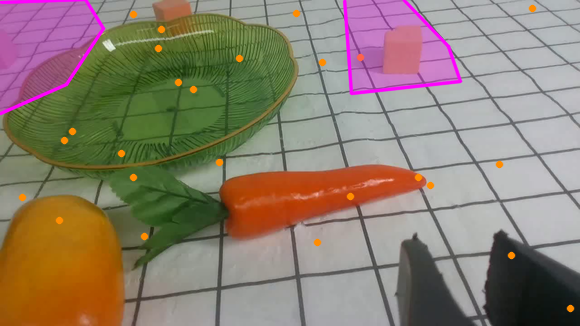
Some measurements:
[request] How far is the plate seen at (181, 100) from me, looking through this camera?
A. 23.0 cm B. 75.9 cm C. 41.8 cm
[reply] C
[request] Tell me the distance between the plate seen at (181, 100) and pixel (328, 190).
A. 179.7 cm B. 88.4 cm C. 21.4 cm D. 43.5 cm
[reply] C
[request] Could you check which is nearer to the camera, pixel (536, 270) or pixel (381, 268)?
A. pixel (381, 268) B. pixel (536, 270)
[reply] B
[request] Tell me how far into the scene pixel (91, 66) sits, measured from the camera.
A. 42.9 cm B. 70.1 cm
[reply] A
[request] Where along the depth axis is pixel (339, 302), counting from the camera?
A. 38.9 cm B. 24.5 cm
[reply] B
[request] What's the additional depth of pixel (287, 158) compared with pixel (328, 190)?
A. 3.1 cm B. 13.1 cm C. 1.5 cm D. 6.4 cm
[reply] D
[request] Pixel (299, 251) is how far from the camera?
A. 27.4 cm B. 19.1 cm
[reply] A
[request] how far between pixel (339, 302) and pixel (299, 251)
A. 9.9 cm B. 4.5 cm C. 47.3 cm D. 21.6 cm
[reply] B
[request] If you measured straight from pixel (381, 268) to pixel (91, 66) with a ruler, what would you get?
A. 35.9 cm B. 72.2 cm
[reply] A
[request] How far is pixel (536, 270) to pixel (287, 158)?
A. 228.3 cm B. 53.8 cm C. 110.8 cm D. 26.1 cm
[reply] D
